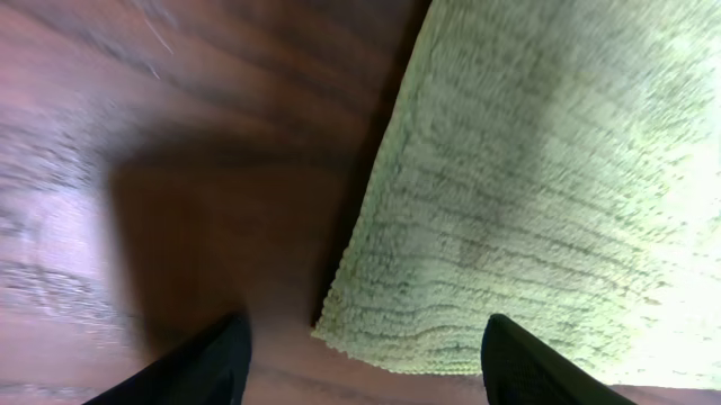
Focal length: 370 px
How far is the cloth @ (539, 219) from the end of the gripper fingers?
A. 7 cm
B. 3 cm
C. 10 cm
D. 4 cm

A

